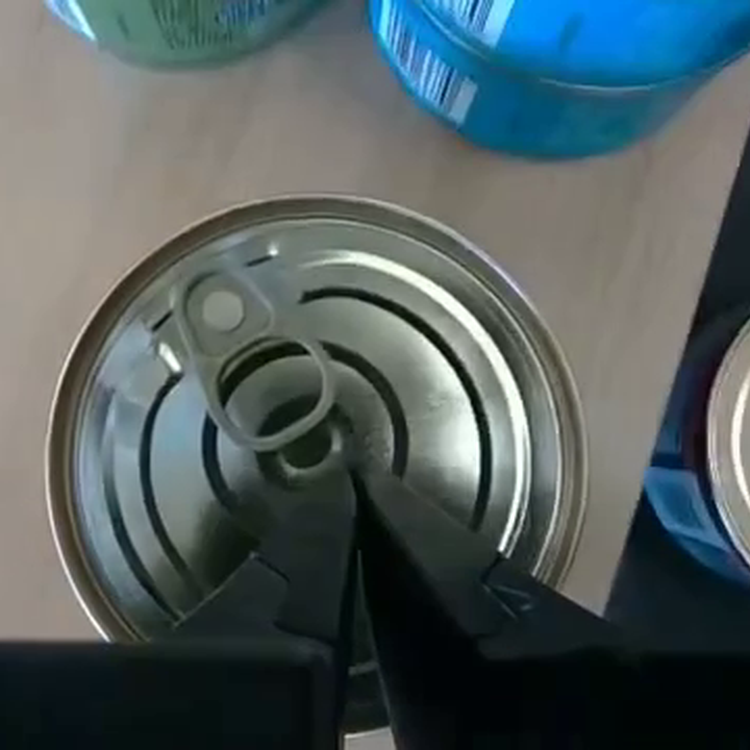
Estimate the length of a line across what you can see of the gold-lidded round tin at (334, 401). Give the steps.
Physical span ≈ 9.4 cm
Edges: (48, 440), (567, 371)
Span in pixels = √((567 − 48)² + (440 − 371)²) = 524 px
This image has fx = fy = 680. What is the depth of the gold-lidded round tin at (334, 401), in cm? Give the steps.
Depth = focal length × physical span / span in pixels = 680 × 9.4 / 524 = 12.2 cm
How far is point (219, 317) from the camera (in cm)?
12.5
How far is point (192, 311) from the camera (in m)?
0.125
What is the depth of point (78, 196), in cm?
15.4
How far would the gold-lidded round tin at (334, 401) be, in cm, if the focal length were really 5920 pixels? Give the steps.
Depth = focal length × physical span / span in pixels = 5920 × 9.4 / 524 = 106.2 cm
